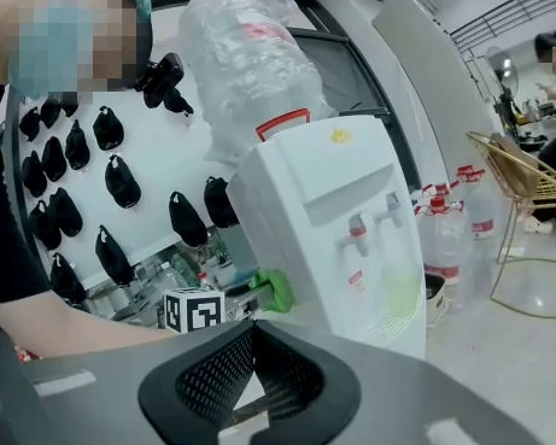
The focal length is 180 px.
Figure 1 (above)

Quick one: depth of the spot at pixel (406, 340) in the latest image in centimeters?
27.9
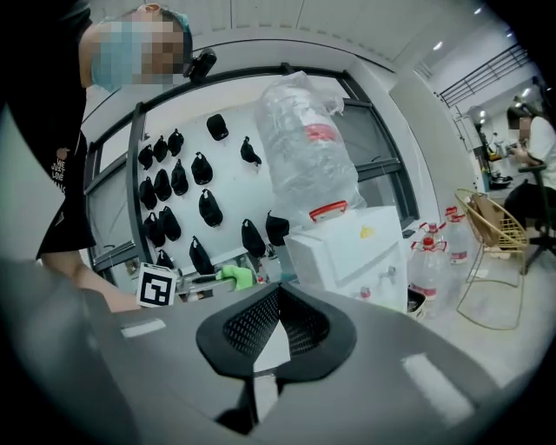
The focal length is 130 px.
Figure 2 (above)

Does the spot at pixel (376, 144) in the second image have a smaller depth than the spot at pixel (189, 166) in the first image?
no
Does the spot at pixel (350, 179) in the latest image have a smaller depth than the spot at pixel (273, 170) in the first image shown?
no
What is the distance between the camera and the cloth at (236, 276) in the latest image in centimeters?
26.7
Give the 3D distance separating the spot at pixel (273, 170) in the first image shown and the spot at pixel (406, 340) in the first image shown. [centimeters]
39.0
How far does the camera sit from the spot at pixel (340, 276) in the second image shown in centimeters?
25.4
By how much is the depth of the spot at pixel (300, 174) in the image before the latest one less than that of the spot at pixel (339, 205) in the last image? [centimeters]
9.0
